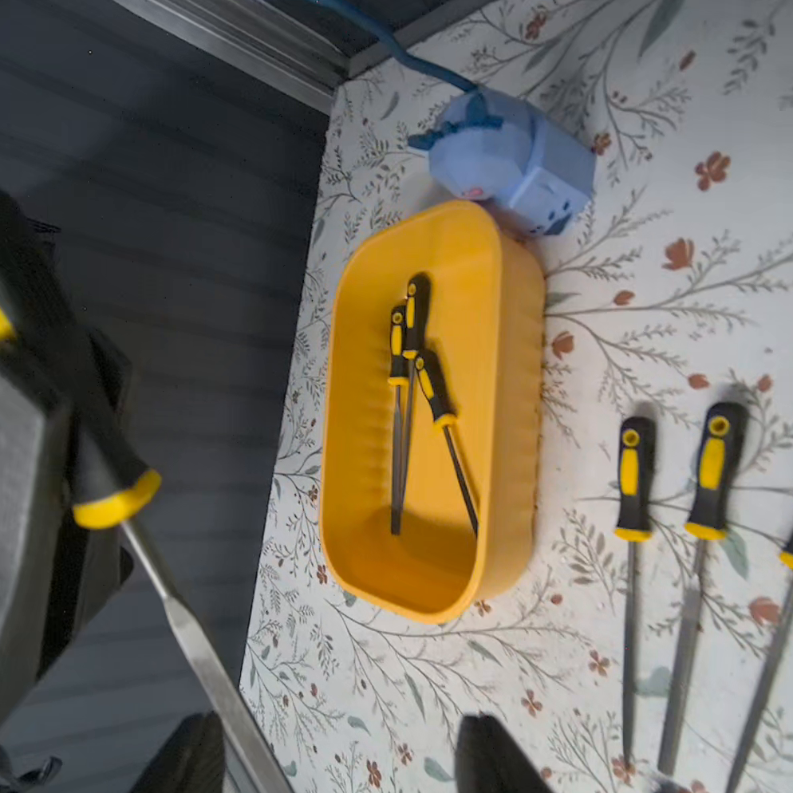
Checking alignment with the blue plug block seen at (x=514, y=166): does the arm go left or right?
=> right
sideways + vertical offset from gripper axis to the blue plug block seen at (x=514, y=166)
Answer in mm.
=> 92 to the right, then 80 up
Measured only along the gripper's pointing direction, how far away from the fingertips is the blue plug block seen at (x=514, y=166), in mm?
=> 270
